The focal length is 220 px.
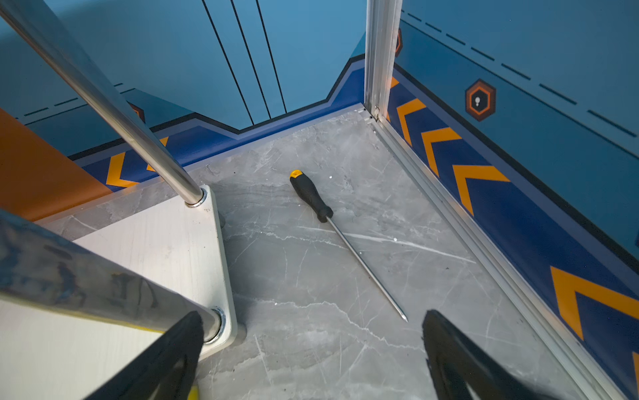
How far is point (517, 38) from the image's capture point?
0.222m

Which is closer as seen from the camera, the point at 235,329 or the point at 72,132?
the point at 235,329

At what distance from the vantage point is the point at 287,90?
44.3cm

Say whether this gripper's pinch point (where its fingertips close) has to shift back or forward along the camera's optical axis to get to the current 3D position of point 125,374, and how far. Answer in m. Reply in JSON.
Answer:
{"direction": "back", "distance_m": 0.031}

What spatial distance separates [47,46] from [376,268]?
34.9cm

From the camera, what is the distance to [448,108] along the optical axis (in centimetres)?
33.1

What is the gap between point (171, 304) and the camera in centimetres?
16.0

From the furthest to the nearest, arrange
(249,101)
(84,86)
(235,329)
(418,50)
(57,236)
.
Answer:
(249,101) > (418,50) > (235,329) > (84,86) > (57,236)

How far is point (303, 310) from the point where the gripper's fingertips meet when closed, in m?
0.196

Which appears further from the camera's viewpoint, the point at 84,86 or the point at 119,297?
the point at 84,86

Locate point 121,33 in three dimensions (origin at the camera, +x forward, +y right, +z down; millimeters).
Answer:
(309, -263, -208)

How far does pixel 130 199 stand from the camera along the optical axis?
42.3 centimetres

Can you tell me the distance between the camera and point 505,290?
25.5 centimetres

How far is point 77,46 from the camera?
17.1 cm

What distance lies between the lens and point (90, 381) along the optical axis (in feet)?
0.673

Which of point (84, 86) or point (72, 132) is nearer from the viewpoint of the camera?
point (84, 86)

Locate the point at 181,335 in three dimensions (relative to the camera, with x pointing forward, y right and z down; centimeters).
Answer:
(8.0, -4.7, 4.8)

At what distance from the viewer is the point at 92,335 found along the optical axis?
22.8 centimetres

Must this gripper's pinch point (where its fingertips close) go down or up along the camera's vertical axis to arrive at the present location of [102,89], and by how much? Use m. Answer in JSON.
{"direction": "up", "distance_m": 0.132}

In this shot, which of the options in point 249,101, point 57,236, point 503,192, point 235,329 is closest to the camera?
point 57,236

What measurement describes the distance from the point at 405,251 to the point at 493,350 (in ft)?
0.391

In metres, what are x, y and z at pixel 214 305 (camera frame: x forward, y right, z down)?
(0.226, -0.098, 0.105)

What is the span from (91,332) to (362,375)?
0.924 feet

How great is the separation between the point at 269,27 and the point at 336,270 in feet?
1.198

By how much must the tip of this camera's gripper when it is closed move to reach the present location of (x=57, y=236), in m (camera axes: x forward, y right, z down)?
(0.006, -0.113, -0.032)

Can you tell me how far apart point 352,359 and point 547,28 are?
347mm

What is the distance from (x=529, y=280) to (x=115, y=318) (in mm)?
417
